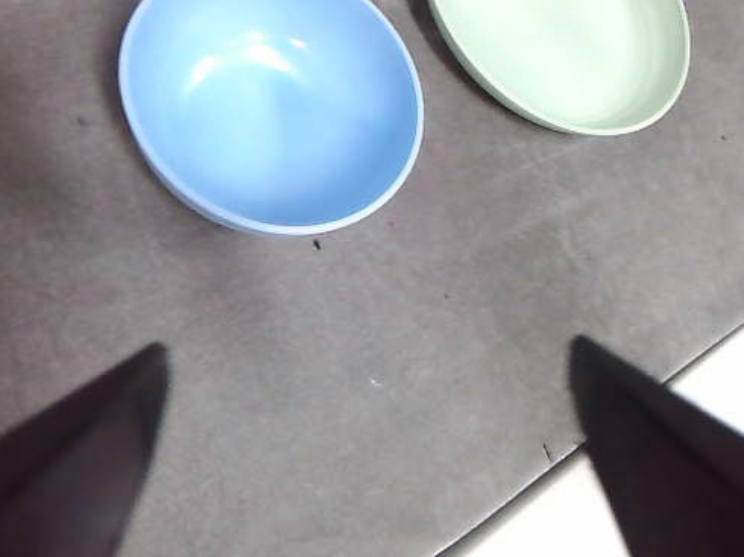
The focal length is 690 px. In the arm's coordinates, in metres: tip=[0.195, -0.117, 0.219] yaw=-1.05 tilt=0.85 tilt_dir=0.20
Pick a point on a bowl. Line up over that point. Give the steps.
Bowl: pixel (271, 87)
Spot straight below the gripper: (218, 451)
Error right in the image ≈ 0.008 m
Error up in the image ≈ 0.174 m
Image right, in the arm's axes = (cos(yaw), sin(yaw)) = (cos(-1.05), sin(-1.05)) = (0.498, -0.867)
Image up, in the arm's axes = (-sin(yaw), cos(yaw)) = (0.867, 0.498)
Move = error right × image right + error up × image up = 0.008 × (0.498, -0.867) + 0.174 × (0.867, 0.498) = (0.155, 0.080) m
Target = tip + move = (0.195, -0.117) + (0.155, 0.080) = (0.350, -0.037) m
Distance to move = √(0.155² + 0.080²) = 0.174 m
Lined up already (within 0.02 m)? 0.174 ≥ 0.02, so no
